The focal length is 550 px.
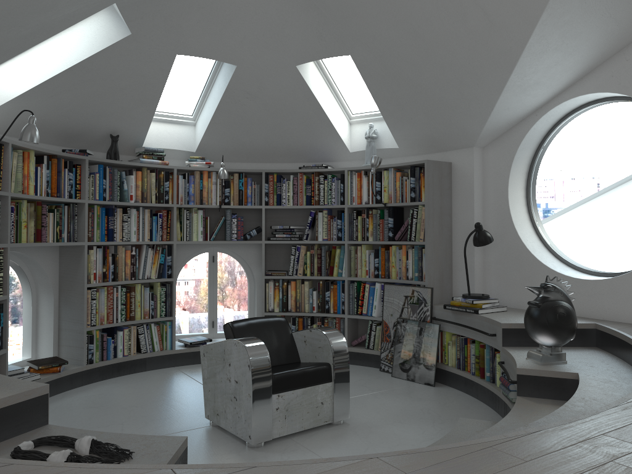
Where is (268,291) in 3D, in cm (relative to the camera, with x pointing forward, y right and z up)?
(592, -52, -77)

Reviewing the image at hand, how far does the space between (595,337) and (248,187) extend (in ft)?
11.8

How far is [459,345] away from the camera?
4775 millimetres

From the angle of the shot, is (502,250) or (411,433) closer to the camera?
(411,433)

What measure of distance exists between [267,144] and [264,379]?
3.13 metres

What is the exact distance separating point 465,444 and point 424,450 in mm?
143

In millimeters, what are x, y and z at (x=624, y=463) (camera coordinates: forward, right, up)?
(1562, 880, -693)

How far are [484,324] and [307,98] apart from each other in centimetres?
271

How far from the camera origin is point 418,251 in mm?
5267

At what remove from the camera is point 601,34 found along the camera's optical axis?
3859 millimetres

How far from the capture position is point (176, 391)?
4699 mm

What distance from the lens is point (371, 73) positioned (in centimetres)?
488

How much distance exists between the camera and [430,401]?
442cm

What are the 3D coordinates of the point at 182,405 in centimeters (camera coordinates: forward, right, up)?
(431, -105, -146)

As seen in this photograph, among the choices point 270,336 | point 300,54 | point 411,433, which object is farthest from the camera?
point 300,54

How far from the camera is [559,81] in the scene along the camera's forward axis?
4.33 m

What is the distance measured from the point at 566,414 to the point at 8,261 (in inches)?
149

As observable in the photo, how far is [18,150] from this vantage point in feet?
14.0

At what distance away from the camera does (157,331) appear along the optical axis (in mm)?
5510

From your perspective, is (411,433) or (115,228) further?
(115,228)

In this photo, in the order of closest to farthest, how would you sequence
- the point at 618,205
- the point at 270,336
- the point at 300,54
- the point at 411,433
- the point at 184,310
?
the point at 411,433 < the point at 270,336 < the point at 300,54 < the point at 618,205 < the point at 184,310

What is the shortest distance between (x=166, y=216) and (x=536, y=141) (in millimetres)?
3658

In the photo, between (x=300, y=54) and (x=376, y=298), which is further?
(x=376, y=298)
